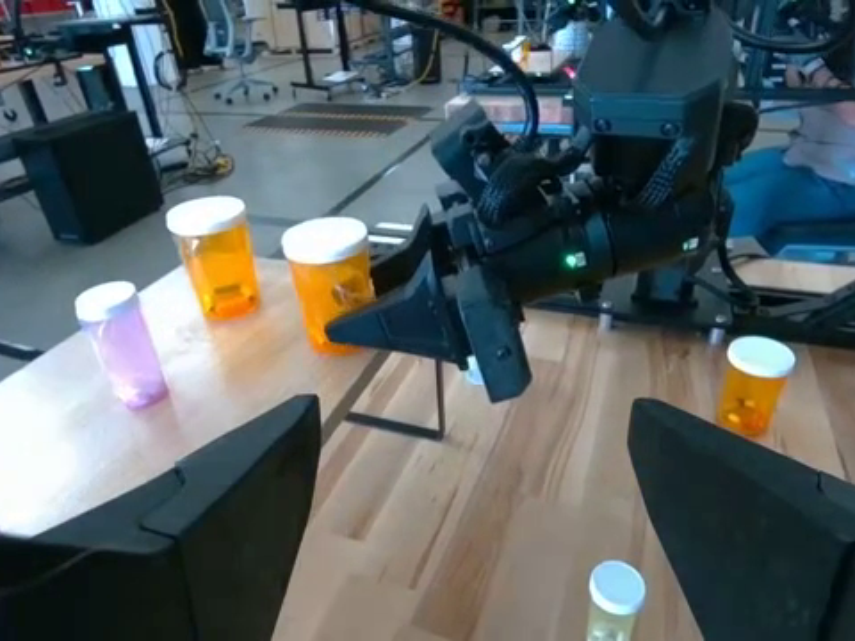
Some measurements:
If I put my fingers on the right side of the pink bottle at x=107, y=310, from the camera's view, are they between the pink bottle at x=107, y=310 and the white cap at x=761, y=357?
yes
If a tool sweeps the white cap at x=761, y=357 rightward in the camera image, does the white cap at x=761, y=357 get closer to the pink bottle at x=107, y=310?
no
By the rule that equal-sized things look smaller with distance, which of two equal-sized objects at these positions would seem smallest, the pink bottle at x=107, y=310 or the white cap at x=761, y=357?
the white cap
